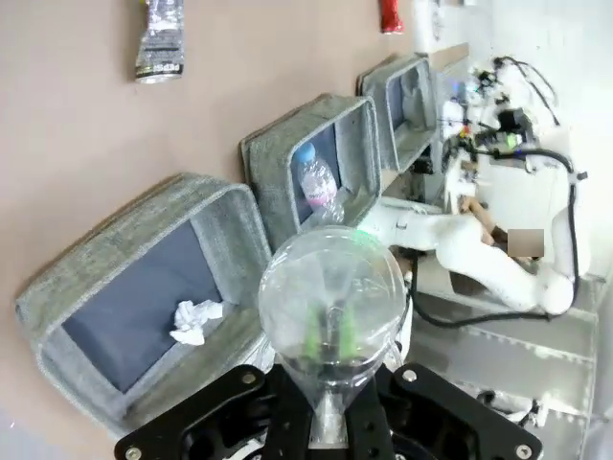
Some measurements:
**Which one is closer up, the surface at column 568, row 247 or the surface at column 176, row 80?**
surface at column 176, row 80

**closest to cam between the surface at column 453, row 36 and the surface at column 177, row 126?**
surface at column 177, row 126

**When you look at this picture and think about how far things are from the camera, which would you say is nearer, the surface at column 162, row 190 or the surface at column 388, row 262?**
surface at column 388, row 262

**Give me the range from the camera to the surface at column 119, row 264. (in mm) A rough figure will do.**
266

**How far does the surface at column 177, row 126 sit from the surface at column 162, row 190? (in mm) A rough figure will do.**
78

